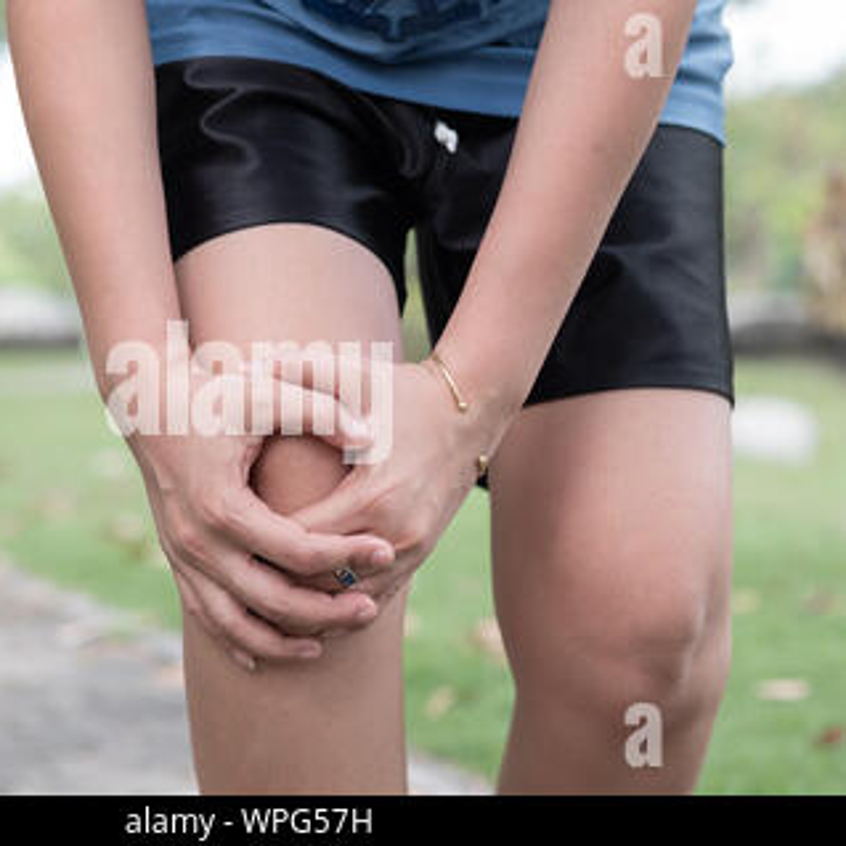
The black shorts at (449, 208) — real length?

Estimated 0.39 metres.

If I'm looking through this camera, how far away is the black shorts at (449, 208)?

It's about 1.34 metres away.

